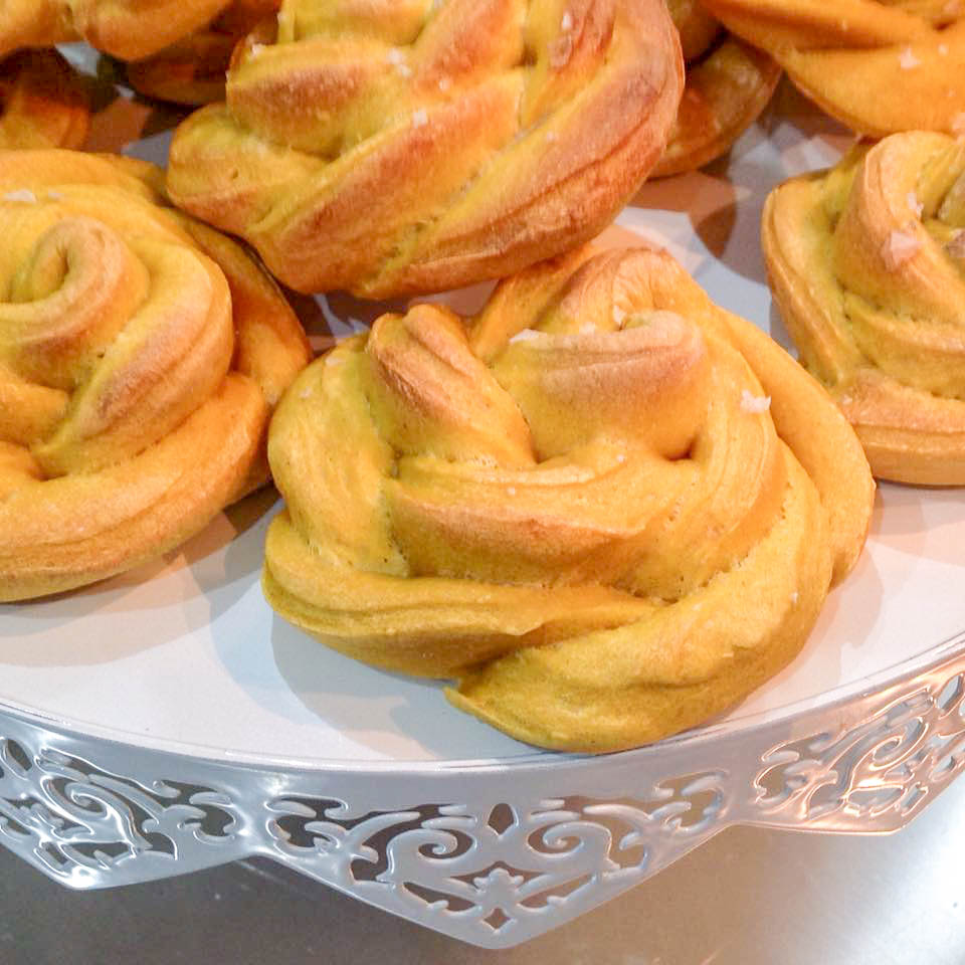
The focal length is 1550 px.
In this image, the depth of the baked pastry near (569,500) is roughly 0.255m.
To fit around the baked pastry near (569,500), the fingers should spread 0.100m.
